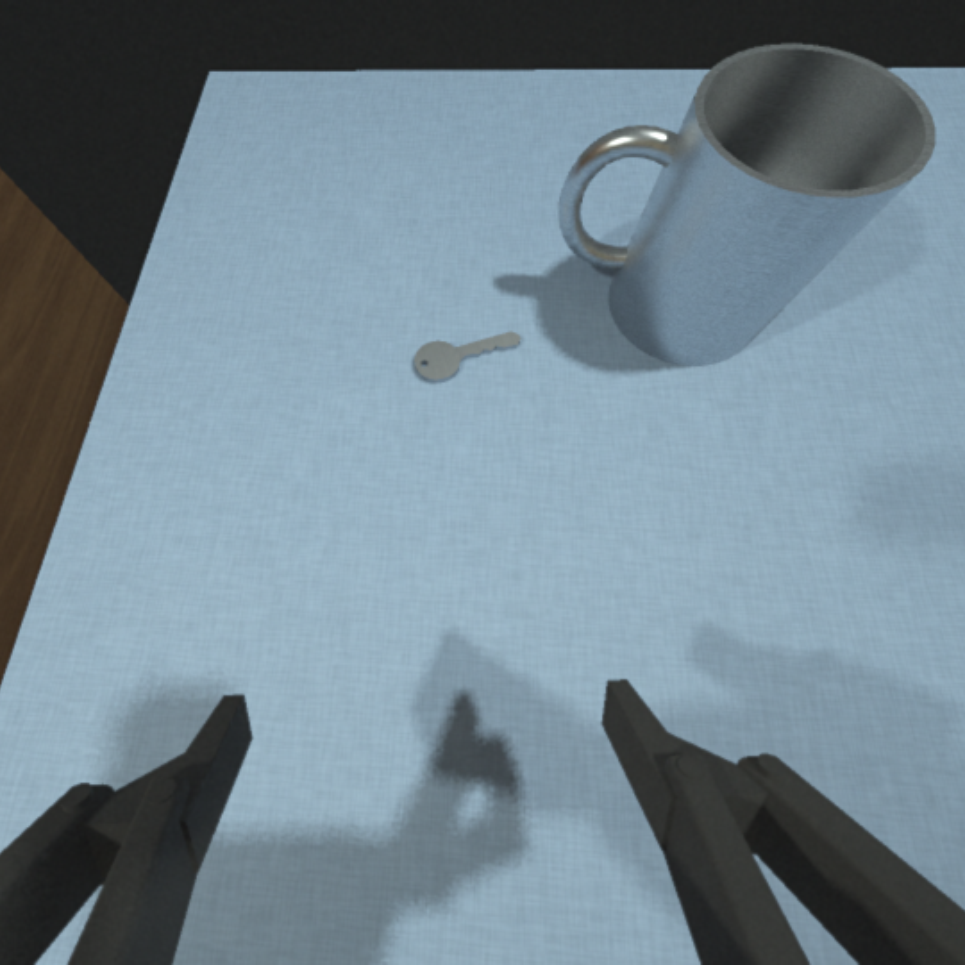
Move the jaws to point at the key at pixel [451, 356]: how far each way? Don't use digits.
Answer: Two centimetres right; seven centimetres up
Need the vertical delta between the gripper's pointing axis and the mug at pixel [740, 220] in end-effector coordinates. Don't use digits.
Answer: Twelve centimetres up
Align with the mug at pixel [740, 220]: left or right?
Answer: Right
